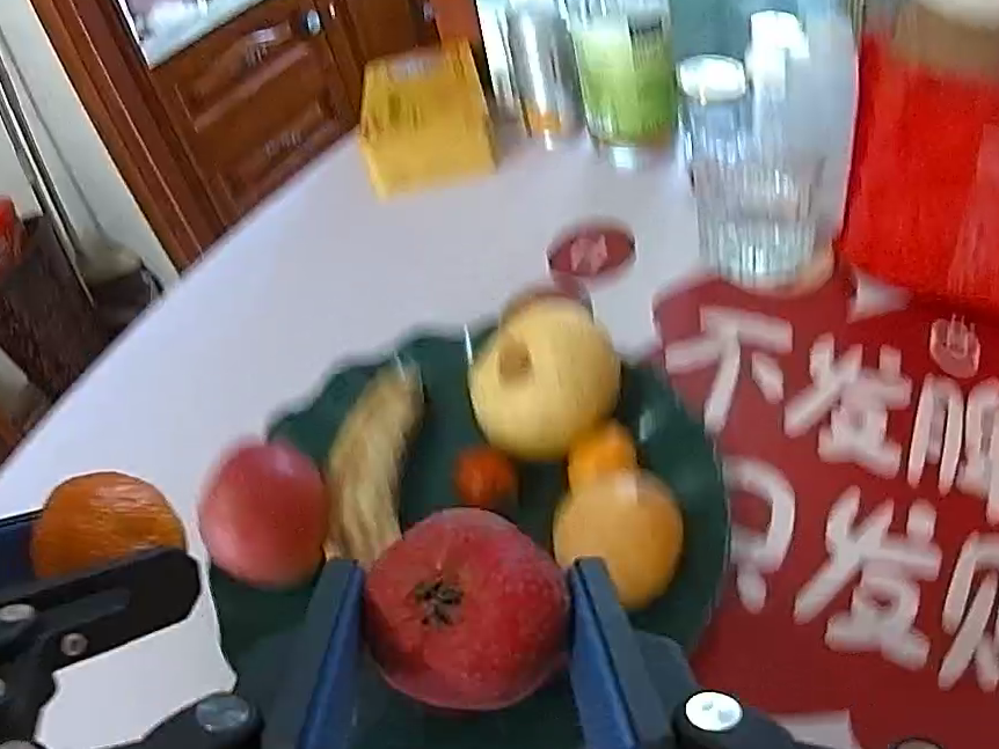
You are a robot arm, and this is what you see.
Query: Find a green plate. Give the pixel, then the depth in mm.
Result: 694,454, 308 millimeters
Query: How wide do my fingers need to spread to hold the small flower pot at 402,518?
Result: Not in this picture.
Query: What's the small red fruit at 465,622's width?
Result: Approximately 32 millimeters.
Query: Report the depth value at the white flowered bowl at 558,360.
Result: White flowered bowl not visible.
